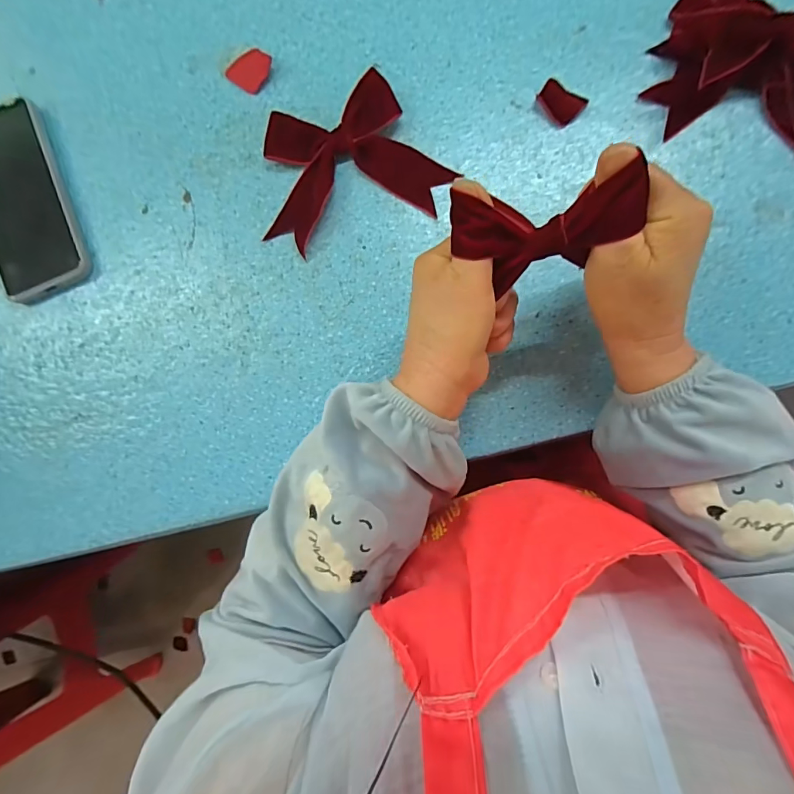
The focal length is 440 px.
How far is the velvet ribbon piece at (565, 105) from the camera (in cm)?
33.4
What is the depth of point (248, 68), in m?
0.36
